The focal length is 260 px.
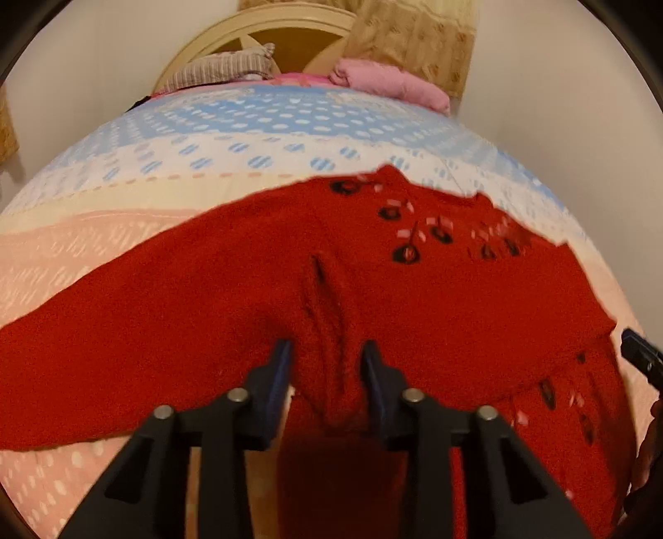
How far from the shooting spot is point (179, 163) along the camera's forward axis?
0.253m

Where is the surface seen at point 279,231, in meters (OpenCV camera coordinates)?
(-0.032, -0.037, 0.178)

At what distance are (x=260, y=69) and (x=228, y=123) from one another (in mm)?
1023

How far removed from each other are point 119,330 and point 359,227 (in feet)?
0.610

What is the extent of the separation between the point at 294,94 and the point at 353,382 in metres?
0.837

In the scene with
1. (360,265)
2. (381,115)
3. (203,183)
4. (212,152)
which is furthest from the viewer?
(381,115)

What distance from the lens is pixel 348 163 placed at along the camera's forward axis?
0.941ft

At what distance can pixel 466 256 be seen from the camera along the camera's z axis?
0.187m

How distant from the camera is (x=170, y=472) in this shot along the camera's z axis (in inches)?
1.71

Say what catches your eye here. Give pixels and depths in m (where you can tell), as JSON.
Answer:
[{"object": "tan curtain", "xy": [414, 37]}, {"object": "striped pillow", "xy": [223, 69]}, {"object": "bed", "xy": [124, 207], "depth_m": 0.193}, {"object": "pink pillow", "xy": [389, 81], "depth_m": 0.852}, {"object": "headboard", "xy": [265, 37]}, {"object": "red sweater", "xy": [414, 299], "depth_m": 0.149}]

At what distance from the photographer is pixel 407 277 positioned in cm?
16.1

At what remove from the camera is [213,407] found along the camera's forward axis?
0.067m

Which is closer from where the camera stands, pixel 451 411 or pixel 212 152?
pixel 451 411

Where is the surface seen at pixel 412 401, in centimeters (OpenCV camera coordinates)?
(2.8, 3.8, 7.1)

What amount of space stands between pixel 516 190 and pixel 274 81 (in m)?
1.116

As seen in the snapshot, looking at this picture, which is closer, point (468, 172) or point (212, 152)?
point (212, 152)

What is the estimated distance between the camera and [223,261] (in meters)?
0.154

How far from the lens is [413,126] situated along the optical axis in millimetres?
535
